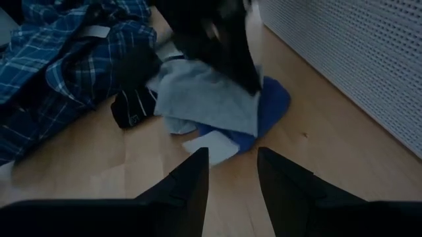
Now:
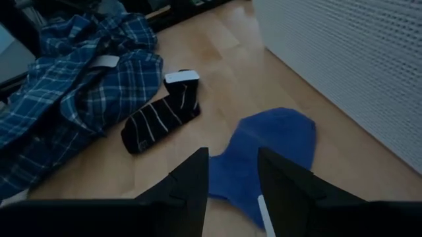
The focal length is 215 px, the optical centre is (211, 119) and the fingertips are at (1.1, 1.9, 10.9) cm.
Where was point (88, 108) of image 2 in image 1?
[76, 80]
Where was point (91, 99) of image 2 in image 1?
[80, 70]
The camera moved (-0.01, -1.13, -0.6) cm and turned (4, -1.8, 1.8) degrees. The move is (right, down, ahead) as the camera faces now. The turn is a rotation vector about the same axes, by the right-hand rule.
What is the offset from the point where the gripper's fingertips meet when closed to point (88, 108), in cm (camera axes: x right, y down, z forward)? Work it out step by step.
Match in image 1: (76, 80)
Lens distortion: small
Corrected for the turn = (76, 80) rotated by (-4, 1.8, -1.8) degrees = (86, 100)
Disparity in y = 100 - 108 = -8 px, too small to triangulate
Depth by eye: about 28.5 cm
Right of the camera: about -16.5 cm
Down from the camera: about -1.5 cm
Offset = (right, down, depth) - fingertips = (-16.5, -1.5, 28.5) - (1.1, 1.9, 10.9) = (-17.6, -3.4, 17.6) cm
Would closing now pinch that exact spot? no
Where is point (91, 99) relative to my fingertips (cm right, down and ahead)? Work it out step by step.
Match in image 1: (80, 70)
Lens distortion: small, but the shift is too small to rely on once the turn is undone
Depth by eye: about 28.9 cm
Right of the camera: about -16.3 cm
Down from the camera: about -2.8 cm
Offset = (right, down, depth) - fingertips = (-16.3, -2.8, 28.9) - (1.1, 1.9, 10.9) = (-17.4, -4.7, 18.0) cm
Would closing now pinch that exact spot? no
